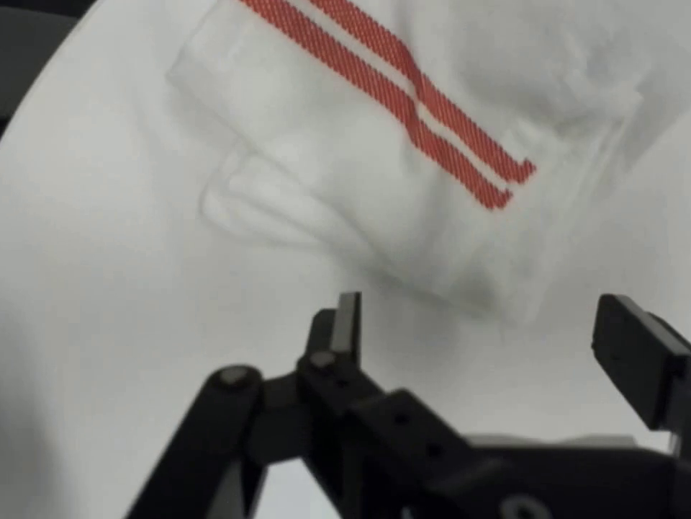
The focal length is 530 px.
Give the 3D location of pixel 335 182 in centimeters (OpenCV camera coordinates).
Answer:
(-0.4, -3.7, 25.3)

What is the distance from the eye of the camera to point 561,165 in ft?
0.738

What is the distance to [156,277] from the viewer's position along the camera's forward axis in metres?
0.301

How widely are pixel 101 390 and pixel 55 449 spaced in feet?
0.250

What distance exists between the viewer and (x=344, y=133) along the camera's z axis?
0.803 feet

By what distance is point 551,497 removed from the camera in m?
0.074

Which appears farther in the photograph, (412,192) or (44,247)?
(44,247)

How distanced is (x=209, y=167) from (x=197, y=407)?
18.6 centimetres

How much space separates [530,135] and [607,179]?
0.128 feet

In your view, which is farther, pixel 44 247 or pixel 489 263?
pixel 44 247

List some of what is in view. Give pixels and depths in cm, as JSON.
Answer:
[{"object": "towel", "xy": [350, 159], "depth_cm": 24.7}]

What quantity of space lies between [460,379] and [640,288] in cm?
9.9

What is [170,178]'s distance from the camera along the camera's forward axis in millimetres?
276

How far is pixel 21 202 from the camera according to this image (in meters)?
0.308

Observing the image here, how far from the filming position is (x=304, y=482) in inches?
12.88

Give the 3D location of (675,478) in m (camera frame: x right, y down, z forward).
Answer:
(0.052, 0.035, 0.080)

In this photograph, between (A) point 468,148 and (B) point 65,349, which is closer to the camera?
(A) point 468,148

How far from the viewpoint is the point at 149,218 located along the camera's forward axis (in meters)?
0.288
